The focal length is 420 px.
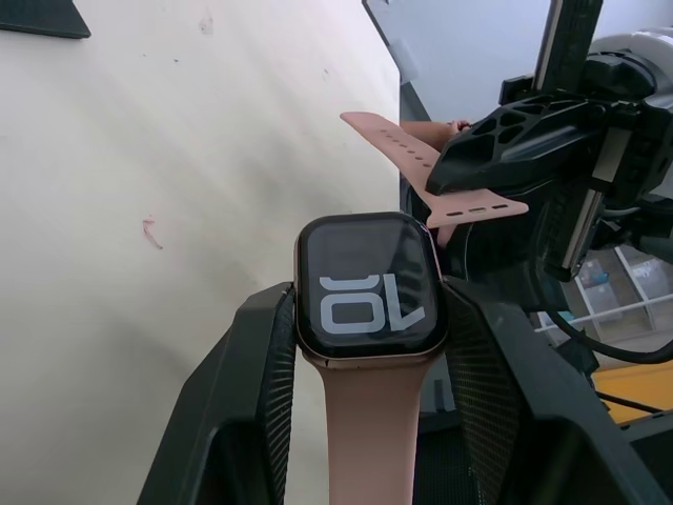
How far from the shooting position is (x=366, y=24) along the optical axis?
536 millimetres

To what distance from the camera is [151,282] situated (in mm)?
131

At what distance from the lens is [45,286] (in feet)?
0.34

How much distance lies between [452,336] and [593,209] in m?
0.10

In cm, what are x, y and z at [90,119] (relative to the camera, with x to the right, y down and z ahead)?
(-7.9, -4.4, 13.4)

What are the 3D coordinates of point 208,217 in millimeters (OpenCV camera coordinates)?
(-49, -15, 165)

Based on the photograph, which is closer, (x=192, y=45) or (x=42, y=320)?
(x=42, y=320)

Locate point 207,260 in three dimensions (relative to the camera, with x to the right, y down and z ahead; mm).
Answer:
(-47, 2, 155)

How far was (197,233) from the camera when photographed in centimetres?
15.6

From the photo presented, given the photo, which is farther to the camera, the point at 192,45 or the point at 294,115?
the point at 294,115

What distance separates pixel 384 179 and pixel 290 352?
0.994 ft

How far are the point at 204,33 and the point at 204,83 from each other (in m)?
0.04

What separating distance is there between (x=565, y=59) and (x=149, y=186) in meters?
0.15

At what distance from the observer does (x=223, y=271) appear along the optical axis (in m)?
0.16

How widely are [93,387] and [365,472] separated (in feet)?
0.23

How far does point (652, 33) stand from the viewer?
0.17 metres

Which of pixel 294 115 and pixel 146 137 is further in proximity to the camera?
pixel 294 115

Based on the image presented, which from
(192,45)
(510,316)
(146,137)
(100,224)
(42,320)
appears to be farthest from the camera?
(192,45)

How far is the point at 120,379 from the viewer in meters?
0.11

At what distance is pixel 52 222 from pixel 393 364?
0.10 m

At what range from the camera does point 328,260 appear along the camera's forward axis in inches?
3.96

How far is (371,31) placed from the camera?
545 millimetres

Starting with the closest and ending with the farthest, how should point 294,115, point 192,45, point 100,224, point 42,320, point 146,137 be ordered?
point 42,320, point 100,224, point 146,137, point 192,45, point 294,115
